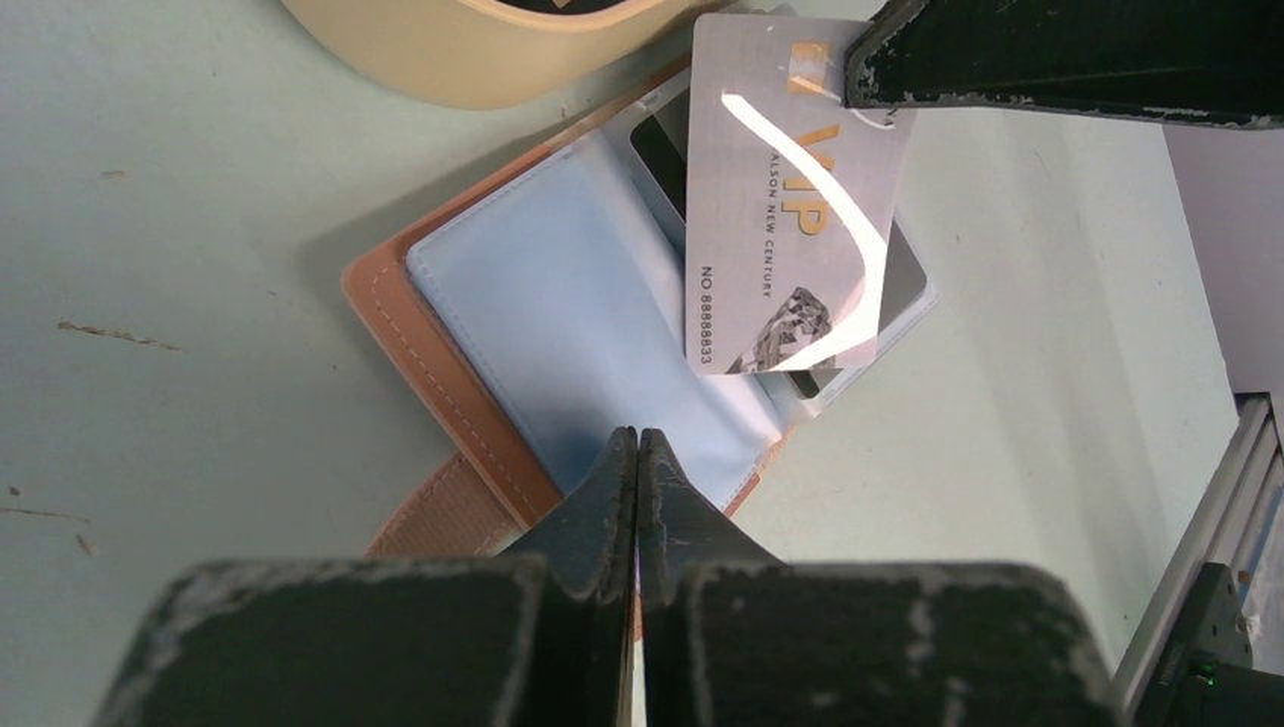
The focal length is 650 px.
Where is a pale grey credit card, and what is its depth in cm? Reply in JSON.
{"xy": [782, 287], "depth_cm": 16.3}
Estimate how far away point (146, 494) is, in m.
0.105
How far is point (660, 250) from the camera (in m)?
0.157
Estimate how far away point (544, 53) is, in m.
0.120
